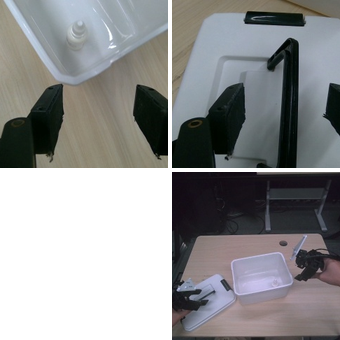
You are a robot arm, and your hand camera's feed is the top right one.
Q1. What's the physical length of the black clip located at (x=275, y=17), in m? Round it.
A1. 0.07m

